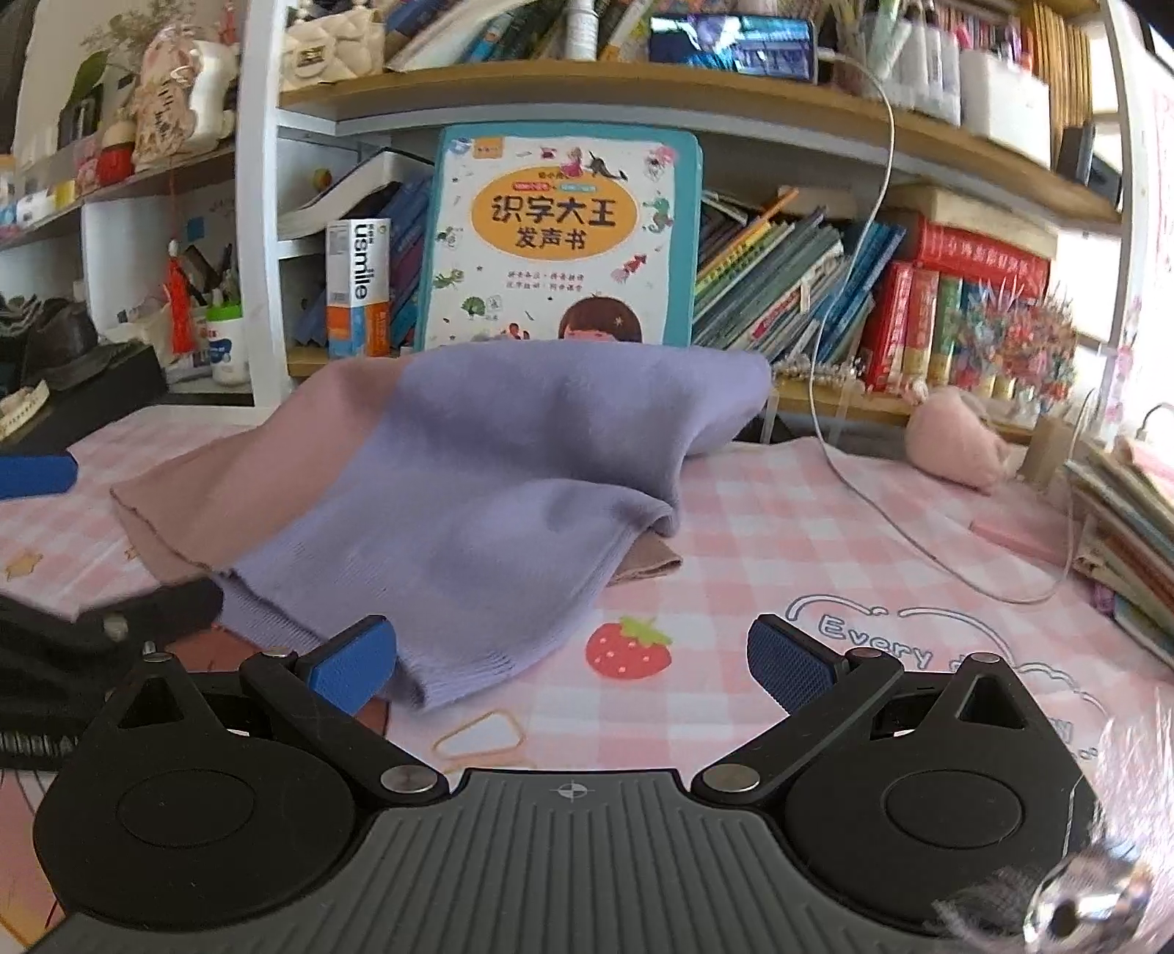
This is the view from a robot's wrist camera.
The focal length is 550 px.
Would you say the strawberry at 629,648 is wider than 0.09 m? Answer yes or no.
No.
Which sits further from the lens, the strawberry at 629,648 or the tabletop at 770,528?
The tabletop.
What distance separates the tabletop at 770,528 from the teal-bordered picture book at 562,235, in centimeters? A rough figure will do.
30 cm.
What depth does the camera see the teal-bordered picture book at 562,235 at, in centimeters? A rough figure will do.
44 cm.
